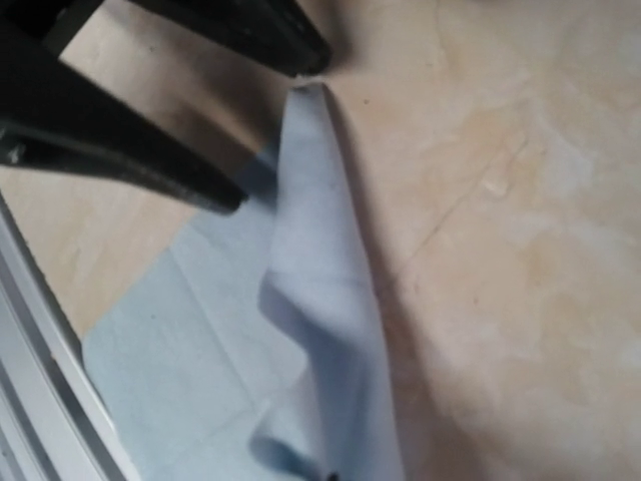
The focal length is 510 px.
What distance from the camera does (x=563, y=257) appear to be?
0.116 metres

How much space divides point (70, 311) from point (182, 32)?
0.116m

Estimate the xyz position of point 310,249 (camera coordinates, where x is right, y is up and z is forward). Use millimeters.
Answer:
(-1, -2, 133)

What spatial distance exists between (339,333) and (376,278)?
2.3 cm

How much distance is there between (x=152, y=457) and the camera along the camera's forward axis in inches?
6.21

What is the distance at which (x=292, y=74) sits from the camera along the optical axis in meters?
0.150

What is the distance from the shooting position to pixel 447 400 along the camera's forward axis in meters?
0.122

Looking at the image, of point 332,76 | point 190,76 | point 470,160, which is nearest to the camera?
point 470,160

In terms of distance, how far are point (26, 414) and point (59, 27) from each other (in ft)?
0.497

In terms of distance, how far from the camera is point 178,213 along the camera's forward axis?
170mm

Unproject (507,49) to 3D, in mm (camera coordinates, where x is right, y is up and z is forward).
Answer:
(53, 53, 131)

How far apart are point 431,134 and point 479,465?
87mm

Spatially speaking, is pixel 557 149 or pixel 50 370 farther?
pixel 50 370

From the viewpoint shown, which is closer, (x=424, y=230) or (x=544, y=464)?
(x=544, y=464)

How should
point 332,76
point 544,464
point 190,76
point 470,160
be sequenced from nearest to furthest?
point 544,464 → point 470,160 → point 332,76 → point 190,76

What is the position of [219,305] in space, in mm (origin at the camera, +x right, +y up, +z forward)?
(-30, -20, 156)

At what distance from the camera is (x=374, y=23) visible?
150 mm

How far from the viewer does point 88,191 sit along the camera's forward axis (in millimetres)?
193

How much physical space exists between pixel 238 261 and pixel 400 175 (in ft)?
0.181

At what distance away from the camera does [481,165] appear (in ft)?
0.423

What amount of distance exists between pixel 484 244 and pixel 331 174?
1.76 inches

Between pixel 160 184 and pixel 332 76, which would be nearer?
pixel 160 184

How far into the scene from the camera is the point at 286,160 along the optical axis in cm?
14.6
